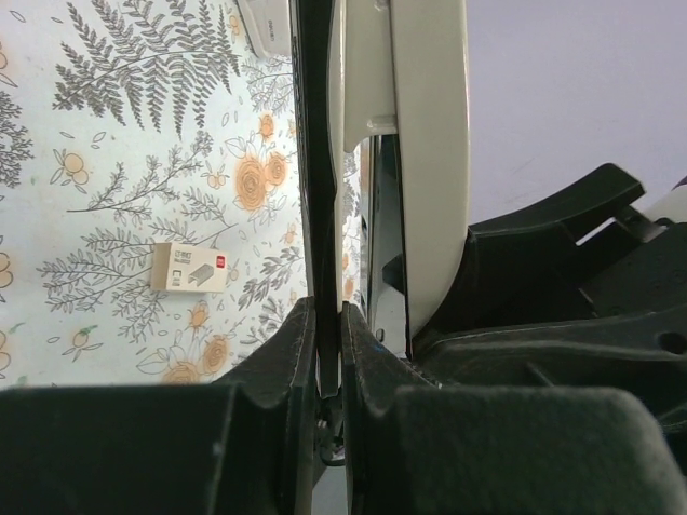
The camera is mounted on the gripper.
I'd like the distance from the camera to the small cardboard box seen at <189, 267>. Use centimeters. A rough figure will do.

27 centimeters.

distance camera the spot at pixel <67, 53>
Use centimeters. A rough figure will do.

21 centimeters.

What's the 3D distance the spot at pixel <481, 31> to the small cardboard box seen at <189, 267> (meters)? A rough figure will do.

0.57 meters.

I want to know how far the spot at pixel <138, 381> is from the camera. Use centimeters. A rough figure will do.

26 centimeters.

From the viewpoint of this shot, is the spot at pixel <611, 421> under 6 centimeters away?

Yes.

